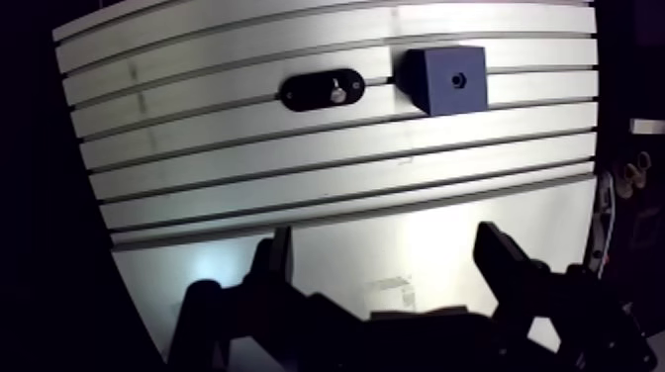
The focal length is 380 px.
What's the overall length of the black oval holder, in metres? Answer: around 0.110 meters
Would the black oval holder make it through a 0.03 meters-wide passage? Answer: no
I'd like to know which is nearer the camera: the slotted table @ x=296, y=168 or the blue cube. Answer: the blue cube
